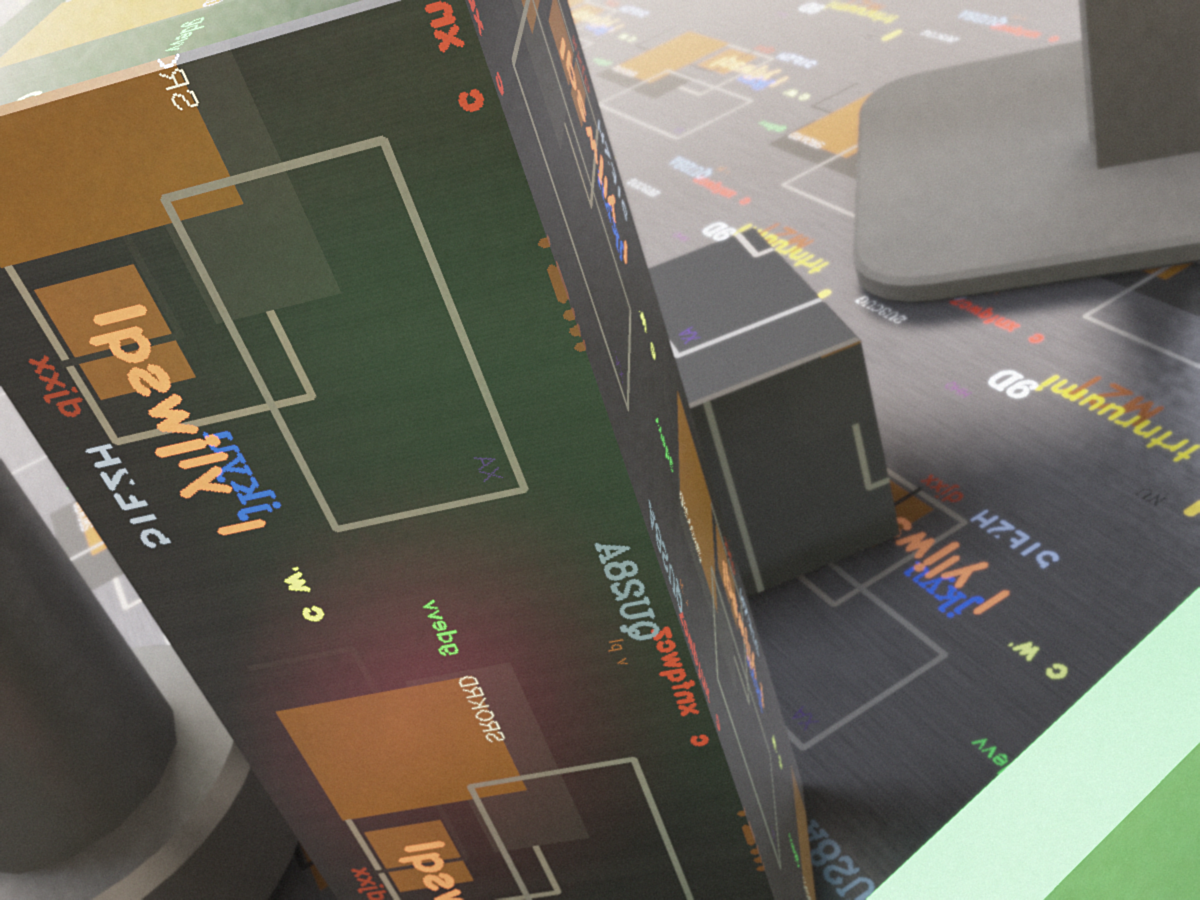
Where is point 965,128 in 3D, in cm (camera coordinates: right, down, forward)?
(13.8, -12.2, 50.2)

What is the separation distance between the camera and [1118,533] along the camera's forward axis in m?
0.327

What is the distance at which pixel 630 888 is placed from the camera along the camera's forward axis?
0.208 metres

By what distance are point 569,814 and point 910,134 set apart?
38.0 cm

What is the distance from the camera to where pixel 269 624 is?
17.6 centimetres

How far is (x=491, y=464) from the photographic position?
16.0 cm

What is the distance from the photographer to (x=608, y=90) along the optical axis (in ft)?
2.197

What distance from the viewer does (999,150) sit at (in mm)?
481

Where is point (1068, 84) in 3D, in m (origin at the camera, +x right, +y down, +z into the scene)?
(0.179, -0.140, 0.507)

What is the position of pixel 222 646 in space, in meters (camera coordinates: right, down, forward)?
(-0.051, 0.027, 0.179)

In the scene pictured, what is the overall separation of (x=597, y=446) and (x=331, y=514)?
0.035 meters

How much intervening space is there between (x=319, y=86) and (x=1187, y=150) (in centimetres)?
38.6

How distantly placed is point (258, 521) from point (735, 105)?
0.484 meters

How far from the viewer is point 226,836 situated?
0.293 meters

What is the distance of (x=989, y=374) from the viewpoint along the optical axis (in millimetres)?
393

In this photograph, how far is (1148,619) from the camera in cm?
30.3

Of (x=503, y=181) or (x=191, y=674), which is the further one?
(x=191, y=674)

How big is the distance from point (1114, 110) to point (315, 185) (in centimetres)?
36.8

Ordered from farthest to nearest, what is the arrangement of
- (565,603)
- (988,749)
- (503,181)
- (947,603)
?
(947,603) > (988,749) > (565,603) > (503,181)

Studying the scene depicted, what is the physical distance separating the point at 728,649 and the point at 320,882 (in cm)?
14.4

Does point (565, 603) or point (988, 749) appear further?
point (988, 749)

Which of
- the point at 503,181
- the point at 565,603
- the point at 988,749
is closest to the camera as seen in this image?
the point at 503,181

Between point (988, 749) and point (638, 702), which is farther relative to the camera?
point (988, 749)
